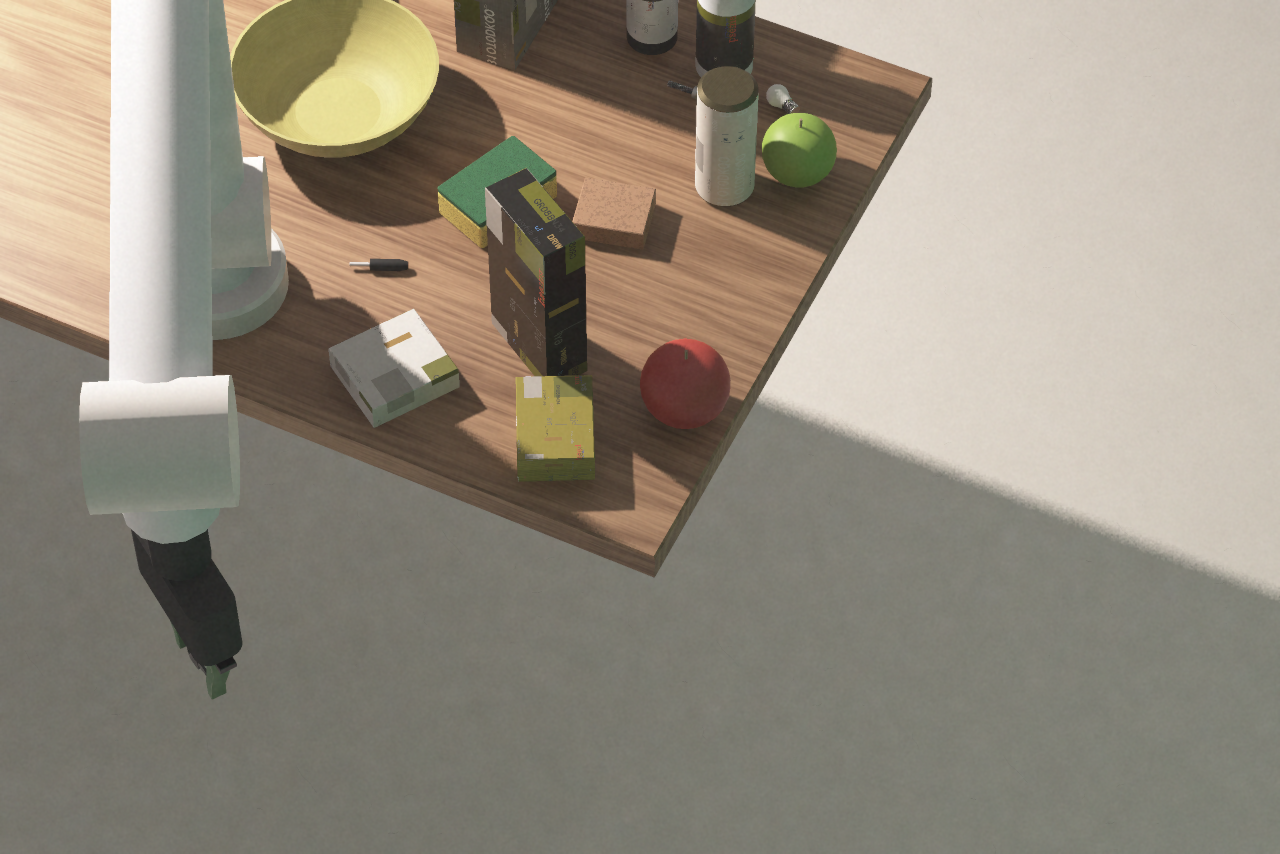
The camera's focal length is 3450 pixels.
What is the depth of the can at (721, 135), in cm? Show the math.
True size ≈ 5.2 cm
Edges: (696, 135), (756, 137)
Size in pixels = √((756 − 696)² + (137 − 135)²) = 60 px
Distance from the camera = focal length × true size ÷ size in pixels = 3450 × 5.2 ÷ 60 = 299.0 cm
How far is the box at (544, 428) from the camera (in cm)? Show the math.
True size ≈ 6.4 cm
Edges: (516, 429), (593, 427)
Size in pixels = √((593 − 516)² + (429 − 427)²) = 77 px
Distance from the camera = focal length × true size ÷ size in pixels = 3450 × 6.4 ÷ 77 = 286.8 cm
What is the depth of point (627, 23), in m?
3.173
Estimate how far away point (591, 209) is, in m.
3.043
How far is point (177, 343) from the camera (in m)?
2.431
